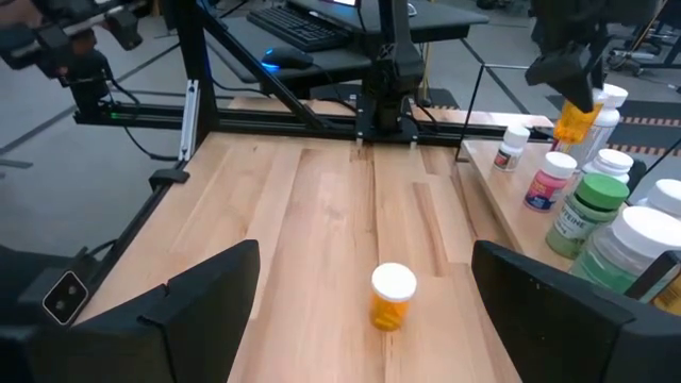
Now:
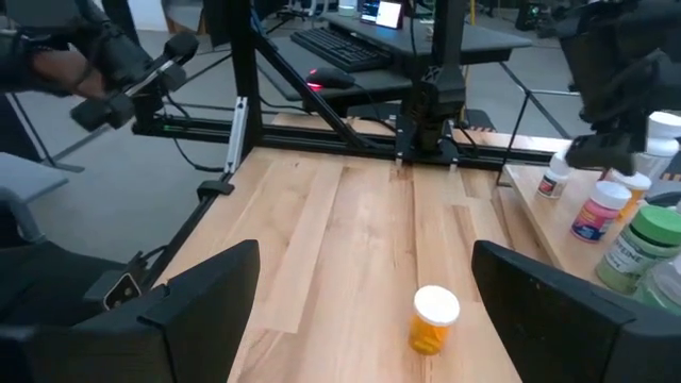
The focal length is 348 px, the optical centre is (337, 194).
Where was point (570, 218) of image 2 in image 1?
[524, 190]
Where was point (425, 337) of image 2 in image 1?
[385, 314]
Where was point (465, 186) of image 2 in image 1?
[425, 164]
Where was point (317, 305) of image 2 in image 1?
[277, 290]
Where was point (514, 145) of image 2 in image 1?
[471, 120]
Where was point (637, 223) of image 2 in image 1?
[581, 191]
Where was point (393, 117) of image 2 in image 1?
[353, 97]
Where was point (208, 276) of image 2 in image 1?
on the gripper
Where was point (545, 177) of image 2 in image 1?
[500, 150]
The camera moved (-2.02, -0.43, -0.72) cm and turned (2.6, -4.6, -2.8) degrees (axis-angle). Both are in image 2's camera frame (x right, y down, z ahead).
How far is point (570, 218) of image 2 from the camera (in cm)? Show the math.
In image 1: (524, 190)
Lens distortion: small
Without the rotation = (524, 190) rotated by (-2.6, 4.6, 2.8) degrees = (562, 216)
Parallax in x = 562 - 570 = -8 px, too small to triangulate
Depth: about 50.4 cm
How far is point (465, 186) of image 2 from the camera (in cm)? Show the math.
In image 1: (425, 164)
Lens distortion: small
Without the rotation = (425, 164) rotated by (-2.6, 4.6, 2.8) degrees = (456, 184)
Parallax in x = 456 - 465 = -9 px, too small to triangulate
Depth: about 64.0 cm
